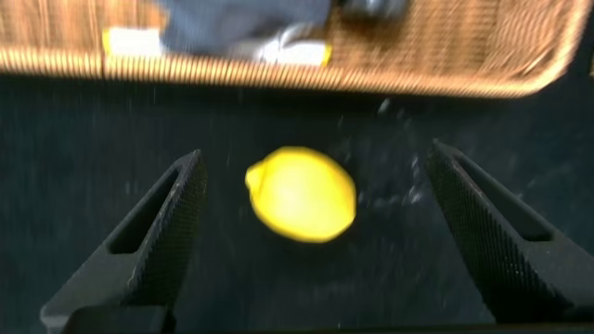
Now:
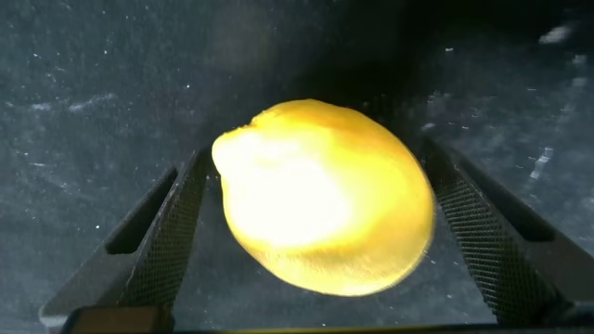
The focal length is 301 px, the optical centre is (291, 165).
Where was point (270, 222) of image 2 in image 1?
[273, 199]
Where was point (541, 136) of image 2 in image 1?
[406, 151]
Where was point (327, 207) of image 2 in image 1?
[294, 185]
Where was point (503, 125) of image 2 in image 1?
[384, 149]
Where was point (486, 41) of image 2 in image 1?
[354, 114]
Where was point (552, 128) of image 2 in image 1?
[409, 146]
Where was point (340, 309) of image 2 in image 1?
[346, 307]
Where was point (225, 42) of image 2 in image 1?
[241, 139]
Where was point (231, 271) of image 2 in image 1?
[263, 284]
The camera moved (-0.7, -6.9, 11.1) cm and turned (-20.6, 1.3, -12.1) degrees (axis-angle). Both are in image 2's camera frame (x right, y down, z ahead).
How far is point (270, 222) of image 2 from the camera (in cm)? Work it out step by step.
Match in image 1: (273, 199)
Lens distortion: small
Corrected for the turn = (273, 199) rotated by (20.6, -1.3, 12.1) degrees = (270, 84)
Disparity in y = 84 - 222 = -138 px
Pixels from centre = 84 - 165 = -81 px
Depth = (focal length × move down - pixels from centre × move ahead) / disparity = (301 × (-6.9) - (-81) × 11.1) / (-138) = (-2076.9 - (-899.1)) / (-138) = -1177.8 / (-138) = 8.5 cm
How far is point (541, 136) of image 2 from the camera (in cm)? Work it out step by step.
Match in image 1: (406, 151)
Lens distortion: small
Corrected for the turn = (406, 151) rotated by (20.6, -1.3, 12.1) degrees = (418, 64)
Disparity in x = 418 - 541 = -123 px
Pixels from centre = 418 - 291 = 127 px
Depth = (focal length × move right - pixels from centre × move ahead) / disparity = (301 × (-0.7) - 127 × 11.1) / (-123) = (-210.7 - 1409.7) / (-123) = -1620.4 / (-123) = 13.2 cm
